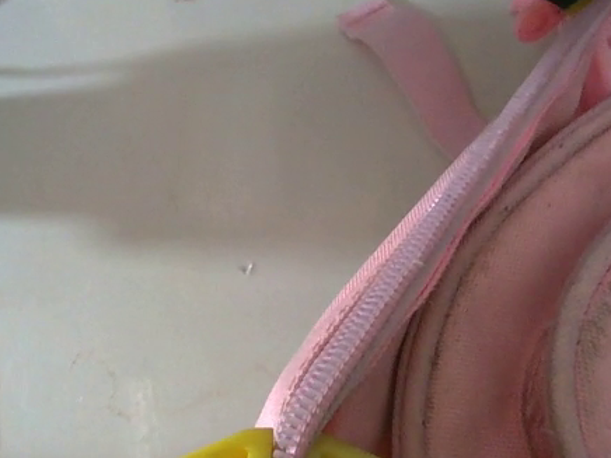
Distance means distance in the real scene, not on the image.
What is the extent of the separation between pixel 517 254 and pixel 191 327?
0.397 ft

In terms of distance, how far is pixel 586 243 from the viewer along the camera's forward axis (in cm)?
16.3

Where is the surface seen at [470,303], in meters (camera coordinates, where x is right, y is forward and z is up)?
(0.044, 0.150, -0.020)

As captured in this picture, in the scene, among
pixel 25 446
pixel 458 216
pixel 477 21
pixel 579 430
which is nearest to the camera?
pixel 458 216

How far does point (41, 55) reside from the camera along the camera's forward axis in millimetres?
291

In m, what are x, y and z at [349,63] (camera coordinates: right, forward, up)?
(0.020, 0.253, 0.074)

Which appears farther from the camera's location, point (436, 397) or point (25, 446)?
point (25, 446)

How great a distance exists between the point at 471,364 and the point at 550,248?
4.0cm

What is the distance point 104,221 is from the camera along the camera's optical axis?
238 millimetres

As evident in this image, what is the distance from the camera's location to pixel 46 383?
210 millimetres

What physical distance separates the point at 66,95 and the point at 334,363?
241 millimetres

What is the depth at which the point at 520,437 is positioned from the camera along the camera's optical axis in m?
0.151

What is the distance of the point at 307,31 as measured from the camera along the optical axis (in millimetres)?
266

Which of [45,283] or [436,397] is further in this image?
[45,283]

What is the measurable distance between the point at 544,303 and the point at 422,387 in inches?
1.75

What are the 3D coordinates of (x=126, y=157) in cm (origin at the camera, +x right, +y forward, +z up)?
(-8.3, 25.1, 3.3)

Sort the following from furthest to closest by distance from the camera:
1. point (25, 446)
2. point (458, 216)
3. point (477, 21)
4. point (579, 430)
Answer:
point (477, 21) → point (25, 446) → point (579, 430) → point (458, 216)

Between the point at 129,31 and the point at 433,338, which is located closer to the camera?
the point at 433,338

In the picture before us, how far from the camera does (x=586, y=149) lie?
0.527 ft

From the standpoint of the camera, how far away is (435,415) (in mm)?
146

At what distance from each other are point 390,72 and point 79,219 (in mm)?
153

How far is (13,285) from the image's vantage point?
0.232m

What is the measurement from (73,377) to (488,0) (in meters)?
0.241
